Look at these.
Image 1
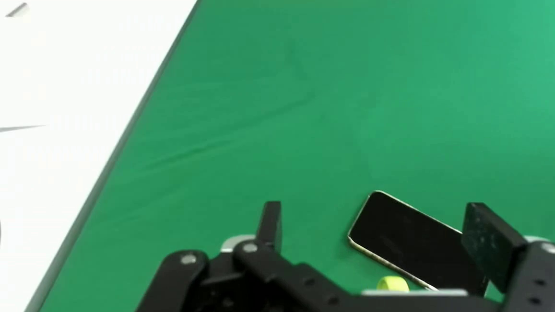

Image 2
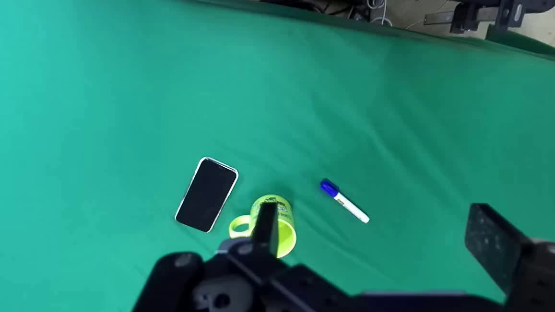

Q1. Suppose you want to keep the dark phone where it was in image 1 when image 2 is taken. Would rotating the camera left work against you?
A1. no

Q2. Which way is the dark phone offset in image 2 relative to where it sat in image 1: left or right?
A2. left

